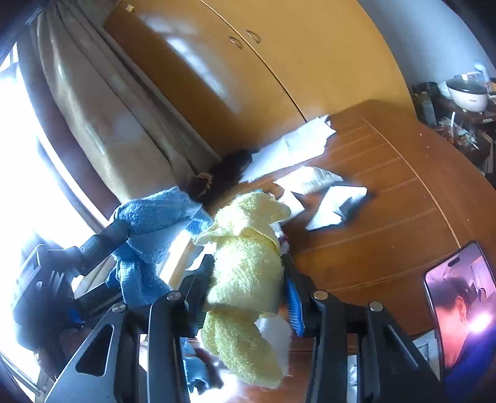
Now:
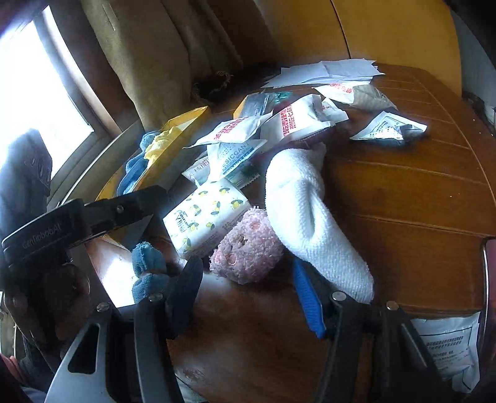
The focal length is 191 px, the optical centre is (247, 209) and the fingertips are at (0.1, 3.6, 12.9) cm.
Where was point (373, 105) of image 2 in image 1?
[320, 186]
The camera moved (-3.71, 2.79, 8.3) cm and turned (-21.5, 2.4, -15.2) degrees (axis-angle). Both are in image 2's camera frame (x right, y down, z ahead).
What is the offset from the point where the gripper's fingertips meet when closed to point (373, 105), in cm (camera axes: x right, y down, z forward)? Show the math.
In image 1: (320, 186)
Lens distortion: too large to triangulate
Depth ≈ 17.7 cm
Right of the camera ≈ 16.2 cm
Down from the camera ≈ -13.3 cm
From the fingertips = (right, down, depth) - fingertips = (16.2, -13.3, 17.7) - (0.1, 3.6, 12.9) = (16.1, -16.9, 4.8) cm
Between the fingers? no
